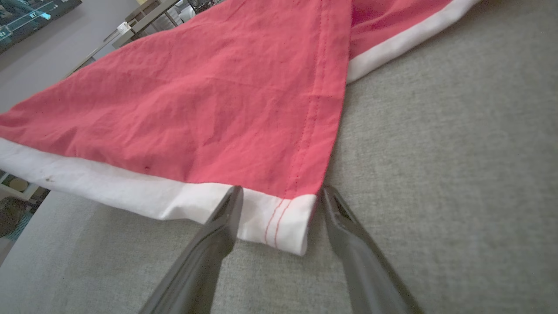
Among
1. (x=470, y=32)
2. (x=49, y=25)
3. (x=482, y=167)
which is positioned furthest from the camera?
(x=49, y=25)

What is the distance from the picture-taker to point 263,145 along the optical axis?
12.3cm

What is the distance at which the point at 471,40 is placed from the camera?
10.9 cm

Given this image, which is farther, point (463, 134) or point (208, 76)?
point (208, 76)

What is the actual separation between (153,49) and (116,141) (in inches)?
3.03

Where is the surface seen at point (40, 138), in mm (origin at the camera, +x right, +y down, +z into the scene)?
(-190, -28, 162)

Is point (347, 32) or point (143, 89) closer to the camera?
point (347, 32)

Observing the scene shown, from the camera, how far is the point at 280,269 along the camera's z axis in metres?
0.10

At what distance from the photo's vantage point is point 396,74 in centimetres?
11.6

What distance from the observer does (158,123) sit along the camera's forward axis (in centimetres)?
14.5

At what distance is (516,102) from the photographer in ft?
0.28

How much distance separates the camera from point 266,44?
0.470 ft

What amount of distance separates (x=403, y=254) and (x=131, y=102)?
0.20 metres

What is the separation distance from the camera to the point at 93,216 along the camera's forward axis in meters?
0.18

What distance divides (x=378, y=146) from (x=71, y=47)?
8.526 ft

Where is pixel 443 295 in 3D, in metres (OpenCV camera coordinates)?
(0.055, 0.041, 0.070)

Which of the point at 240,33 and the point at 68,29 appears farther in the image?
the point at 68,29

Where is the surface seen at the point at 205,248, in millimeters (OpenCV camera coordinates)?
(-26, 26, 75)

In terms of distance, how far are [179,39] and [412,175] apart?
7.09 inches

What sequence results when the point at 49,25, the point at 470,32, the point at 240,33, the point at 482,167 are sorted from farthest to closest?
the point at 49,25 > the point at 240,33 > the point at 470,32 > the point at 482,167

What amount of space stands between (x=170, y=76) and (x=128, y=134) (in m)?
0.05

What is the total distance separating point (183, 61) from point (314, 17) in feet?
0.32

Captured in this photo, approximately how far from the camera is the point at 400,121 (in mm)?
102
